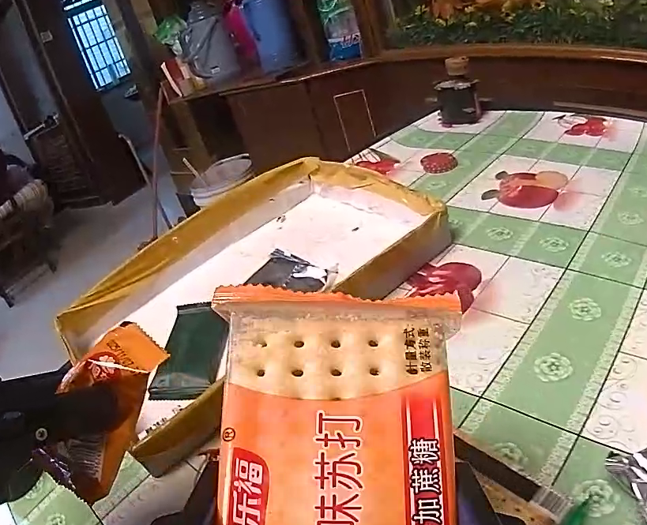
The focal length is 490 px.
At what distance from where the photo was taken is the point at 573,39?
3.484ft

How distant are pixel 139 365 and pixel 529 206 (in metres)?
0.35

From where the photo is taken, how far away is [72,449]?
6.75 inches

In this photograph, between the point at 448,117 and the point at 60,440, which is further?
the point at 448,117

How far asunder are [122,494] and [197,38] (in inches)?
69.54

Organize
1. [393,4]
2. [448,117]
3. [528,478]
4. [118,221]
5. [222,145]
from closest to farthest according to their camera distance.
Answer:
[528,478]
[448,117]
[393,4]
[222,145]
[118,221]

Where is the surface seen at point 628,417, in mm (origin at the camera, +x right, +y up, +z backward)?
(159, -74, -207)

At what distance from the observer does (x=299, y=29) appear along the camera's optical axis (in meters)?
1.58

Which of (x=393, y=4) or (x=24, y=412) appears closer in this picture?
(x=24, y=412)

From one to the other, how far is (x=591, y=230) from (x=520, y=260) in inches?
2.93

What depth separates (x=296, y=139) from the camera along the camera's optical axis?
65.26 inches

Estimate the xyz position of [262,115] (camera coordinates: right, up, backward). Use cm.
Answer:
(-21.7, 53.5, -169.6)

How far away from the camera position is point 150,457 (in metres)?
0.25

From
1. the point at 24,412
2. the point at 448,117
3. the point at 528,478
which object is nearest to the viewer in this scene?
the point at 24,412

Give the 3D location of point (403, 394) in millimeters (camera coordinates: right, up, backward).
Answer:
(19, -30, -109)

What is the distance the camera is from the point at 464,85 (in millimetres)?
610

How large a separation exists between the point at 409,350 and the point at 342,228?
328mm

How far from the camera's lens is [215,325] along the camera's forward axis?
0.36 meters

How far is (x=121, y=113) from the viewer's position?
393.2 cm

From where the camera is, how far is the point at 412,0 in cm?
134.3

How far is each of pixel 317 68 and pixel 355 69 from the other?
0.462 feet

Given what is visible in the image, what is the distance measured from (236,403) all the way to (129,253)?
272.8 centimetres

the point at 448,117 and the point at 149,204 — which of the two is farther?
the point at 149,204
